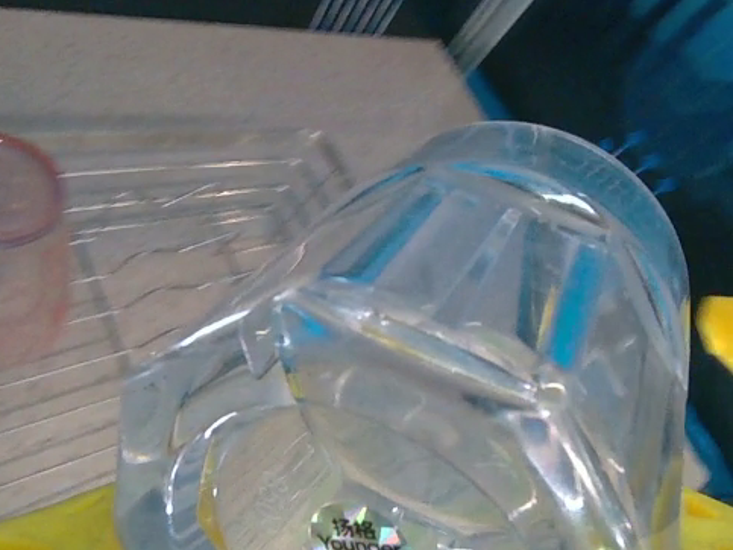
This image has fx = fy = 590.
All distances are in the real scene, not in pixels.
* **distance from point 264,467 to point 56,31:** 60.0 cm.
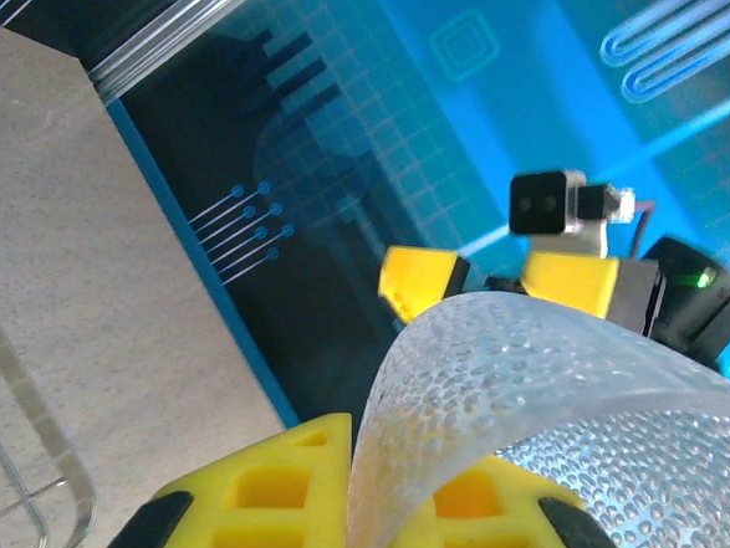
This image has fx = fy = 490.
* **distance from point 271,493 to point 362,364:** 65.3 cm.
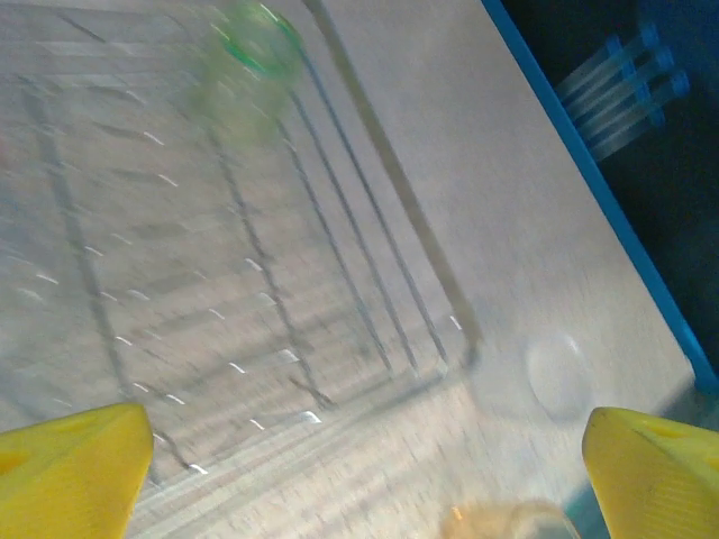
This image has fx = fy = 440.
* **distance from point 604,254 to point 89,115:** 57.7 cm.
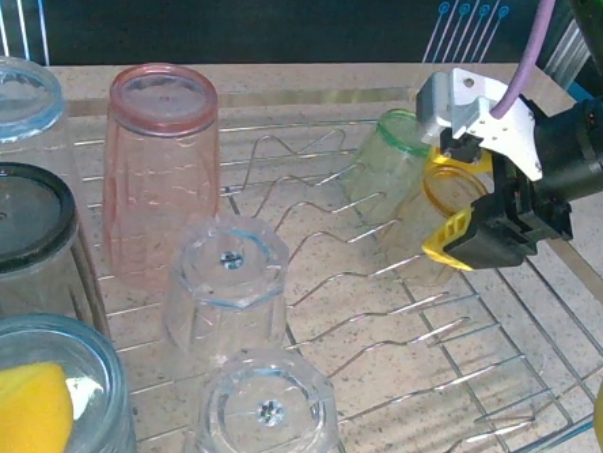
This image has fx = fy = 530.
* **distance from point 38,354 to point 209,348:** 12.6 cm.
